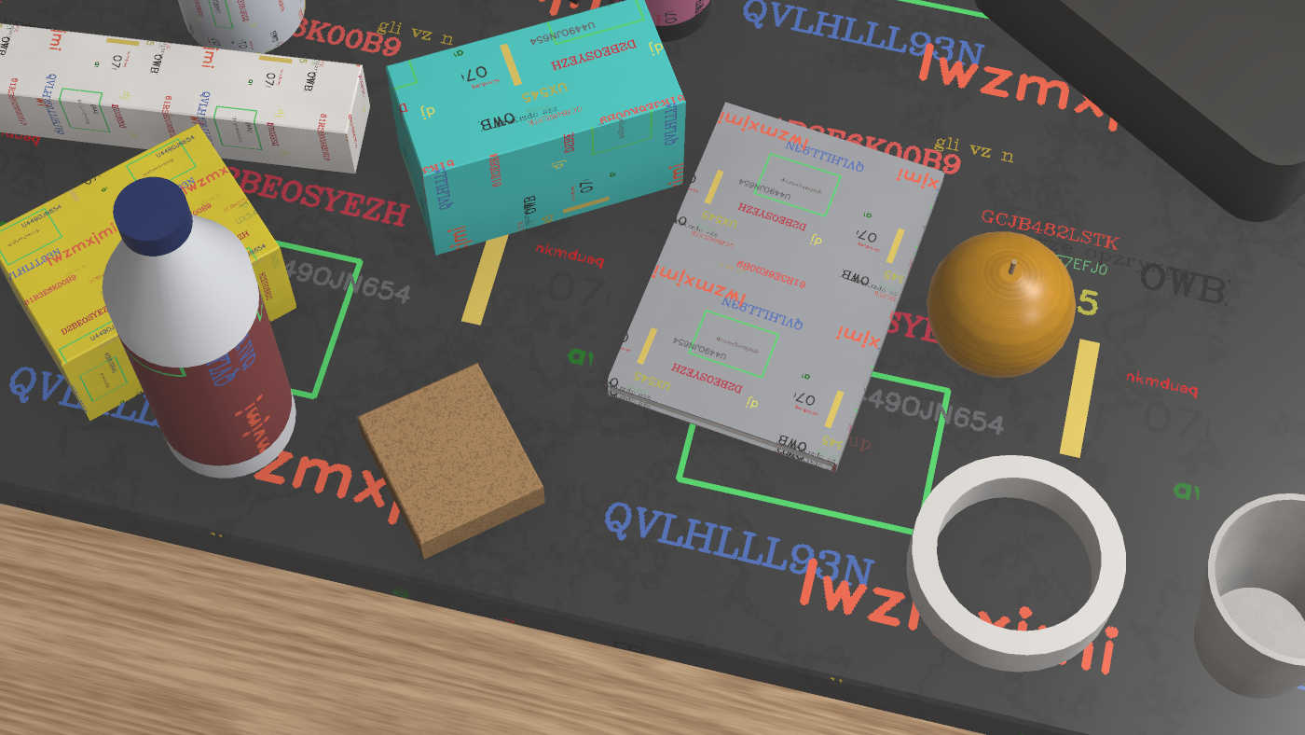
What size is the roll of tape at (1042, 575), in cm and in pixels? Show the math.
Physical span ≈ 9.8 cm
Edge pixels: (916, 522), (1114, 605)
Span in pixels = √((1114 − 916)² + (605 − 522)²) = 215 px
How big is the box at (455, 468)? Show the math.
Physical span ≈ 7.6 cm
Edge pixels: (417, 390), (486, 529)
Span in pixels = √((486 − 417)² + (529 − 390)²) = 155 px
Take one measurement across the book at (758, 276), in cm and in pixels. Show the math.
Physical span ≈ 11.9 cm
Edge pixels: (666, 243), (890, 325)
Span in pixels = √((890 − 666)² + (325 − 243)²) = 239 px
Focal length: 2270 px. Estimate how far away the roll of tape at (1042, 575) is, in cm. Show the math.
Distance from the camera = focal length × physical span / span in pixels = 2270 × 9.8 / 215 = 103.5 cm
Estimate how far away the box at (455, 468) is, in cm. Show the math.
Distance from the camera = focal length × physical span / span in pixels = 2270 × 7.6 / 155 = 111.3 cm
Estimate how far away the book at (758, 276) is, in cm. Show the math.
Distance from the camera = focal length × physical span / span in pixels = 2270 × 11.9 / 239 = 113.0 cm
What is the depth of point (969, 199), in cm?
115.9
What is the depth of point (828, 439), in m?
1.086
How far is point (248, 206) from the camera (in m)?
1.082
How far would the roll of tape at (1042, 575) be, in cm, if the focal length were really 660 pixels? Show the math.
Distance from the camera = focal length × physical span / span in pixels = 660 × 9.8 / 215 = 30.1 cm
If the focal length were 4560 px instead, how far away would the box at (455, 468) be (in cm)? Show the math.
Distance from the camera = focal length × physical span / span in pixels = 4560 × 7.6 / 155 = 223.6 cm
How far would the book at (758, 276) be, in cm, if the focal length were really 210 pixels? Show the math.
Distance from the camera = focal length × physical span / span in pixels = 210 × 11.9 / 239 = 10.5 cm
